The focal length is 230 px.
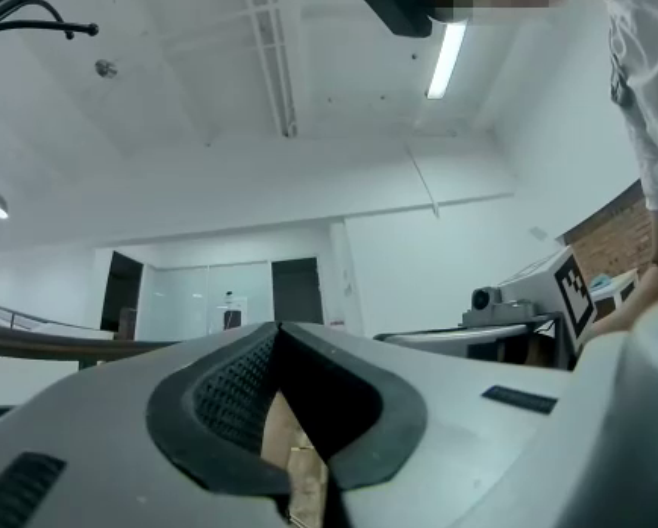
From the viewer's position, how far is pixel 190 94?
2123 mm

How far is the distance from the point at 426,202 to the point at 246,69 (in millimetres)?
2874

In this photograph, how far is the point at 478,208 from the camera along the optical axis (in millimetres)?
3005

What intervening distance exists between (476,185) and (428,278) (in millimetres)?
1602

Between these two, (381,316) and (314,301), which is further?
(314,301)

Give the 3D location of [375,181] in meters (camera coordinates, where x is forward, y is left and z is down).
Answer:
(2.937, -0.642, -1.070)

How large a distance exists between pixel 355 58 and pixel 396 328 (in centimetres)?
319.8

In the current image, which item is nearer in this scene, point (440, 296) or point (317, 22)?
point (317, 22)

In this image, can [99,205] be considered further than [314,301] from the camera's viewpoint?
No

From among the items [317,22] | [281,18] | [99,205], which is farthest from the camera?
[99,205]

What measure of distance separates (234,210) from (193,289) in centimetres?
261.5

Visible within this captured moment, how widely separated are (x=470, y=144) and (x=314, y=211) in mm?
2846

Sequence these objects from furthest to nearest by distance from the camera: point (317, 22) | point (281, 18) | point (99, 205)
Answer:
point (99, 205)
point (317, 22)
point (281, 18)

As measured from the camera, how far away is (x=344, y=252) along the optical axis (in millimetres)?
3125

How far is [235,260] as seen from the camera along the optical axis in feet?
14.956

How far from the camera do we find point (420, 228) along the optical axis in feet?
9.426

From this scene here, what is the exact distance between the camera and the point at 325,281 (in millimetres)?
4690

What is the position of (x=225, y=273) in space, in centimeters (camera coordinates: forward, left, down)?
(450.1, 214.3, 26.6)

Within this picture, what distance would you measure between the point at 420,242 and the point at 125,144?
4.800m

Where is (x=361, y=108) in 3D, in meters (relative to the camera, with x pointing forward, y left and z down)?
(2.899, -0.573, -2.223)

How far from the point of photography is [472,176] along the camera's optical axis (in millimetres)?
3078

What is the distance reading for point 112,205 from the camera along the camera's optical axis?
2519 mm

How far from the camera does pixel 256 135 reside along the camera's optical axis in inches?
119.26
